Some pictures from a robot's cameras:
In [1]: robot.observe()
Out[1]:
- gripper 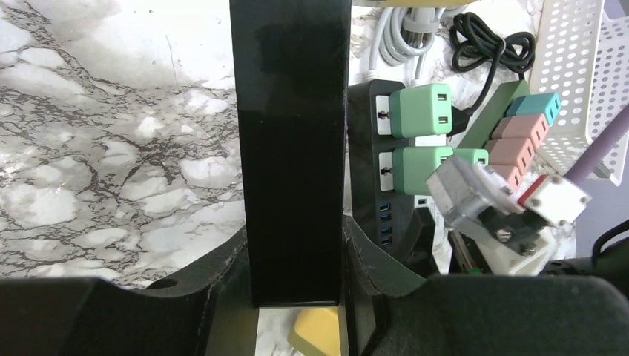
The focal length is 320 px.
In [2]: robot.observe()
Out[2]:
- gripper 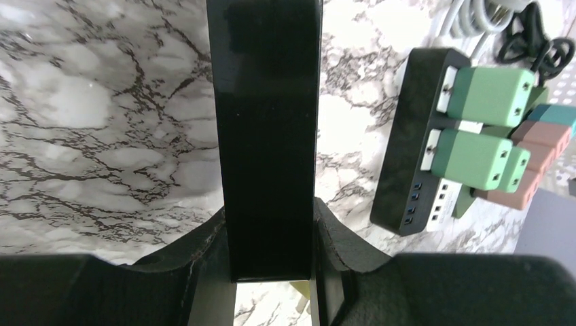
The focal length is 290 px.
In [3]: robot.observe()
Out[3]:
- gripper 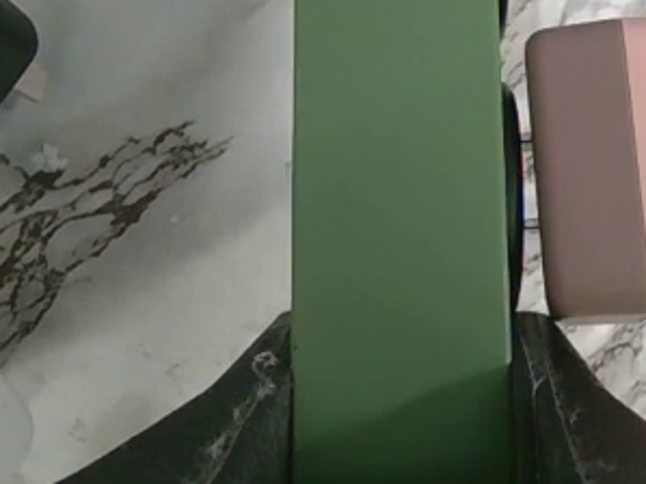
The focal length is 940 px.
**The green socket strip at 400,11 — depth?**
~5.0 inches.

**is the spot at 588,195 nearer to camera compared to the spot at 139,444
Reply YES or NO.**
NO.

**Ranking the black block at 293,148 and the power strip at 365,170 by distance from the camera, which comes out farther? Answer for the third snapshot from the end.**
The power strip.

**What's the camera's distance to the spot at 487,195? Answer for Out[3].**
~4.8 inches.

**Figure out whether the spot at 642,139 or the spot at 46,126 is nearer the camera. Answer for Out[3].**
The spot at 642,139.

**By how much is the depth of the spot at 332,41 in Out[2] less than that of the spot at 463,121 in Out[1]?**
5.9 inches.

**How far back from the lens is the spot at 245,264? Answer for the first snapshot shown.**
~3.8 inches.

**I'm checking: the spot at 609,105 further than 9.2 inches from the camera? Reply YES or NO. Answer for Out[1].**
YES.

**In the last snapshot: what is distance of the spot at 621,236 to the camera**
~4.6 inches.

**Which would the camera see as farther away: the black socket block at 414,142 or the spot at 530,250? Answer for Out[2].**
The spot at 530,250.

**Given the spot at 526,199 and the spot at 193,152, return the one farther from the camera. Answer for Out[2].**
The spot at 526,199.

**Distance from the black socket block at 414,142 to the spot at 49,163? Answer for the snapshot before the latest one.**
~9.1 inches.

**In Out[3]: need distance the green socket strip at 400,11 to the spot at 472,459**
~2.4 inches.

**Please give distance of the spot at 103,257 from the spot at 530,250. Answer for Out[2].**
~33.9 inches.

